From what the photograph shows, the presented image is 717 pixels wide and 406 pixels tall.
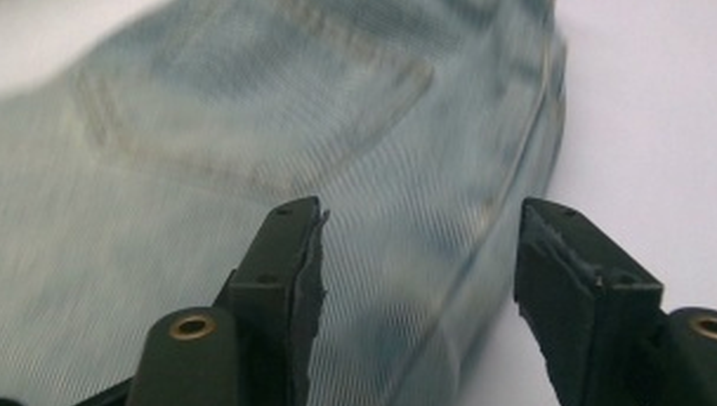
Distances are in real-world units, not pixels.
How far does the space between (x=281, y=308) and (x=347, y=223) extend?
104mm

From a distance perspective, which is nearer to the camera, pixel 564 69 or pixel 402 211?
pixel 402 211

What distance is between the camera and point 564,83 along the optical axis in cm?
24.0

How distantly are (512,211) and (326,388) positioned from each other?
0.089 metres

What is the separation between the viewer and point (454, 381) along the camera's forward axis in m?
0.145

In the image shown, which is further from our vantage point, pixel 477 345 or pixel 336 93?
pixel 336 93

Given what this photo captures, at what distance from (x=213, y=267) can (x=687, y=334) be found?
0.145m

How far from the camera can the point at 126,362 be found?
152 millimetres

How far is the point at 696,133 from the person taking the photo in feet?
0.724

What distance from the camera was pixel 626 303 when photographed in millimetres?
69

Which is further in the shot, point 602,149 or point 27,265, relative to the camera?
point 602,149

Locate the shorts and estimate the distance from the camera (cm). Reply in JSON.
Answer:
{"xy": [232, 123], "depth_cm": 21.5}

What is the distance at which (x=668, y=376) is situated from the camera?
6.3 centimetres

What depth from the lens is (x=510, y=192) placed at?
182mm

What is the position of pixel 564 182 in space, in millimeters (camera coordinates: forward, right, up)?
(203, 83, 8)

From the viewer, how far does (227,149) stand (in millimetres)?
204

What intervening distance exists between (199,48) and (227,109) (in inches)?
1.69

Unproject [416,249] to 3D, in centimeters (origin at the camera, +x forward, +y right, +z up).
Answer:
(16.7, 1.9, -1.5)
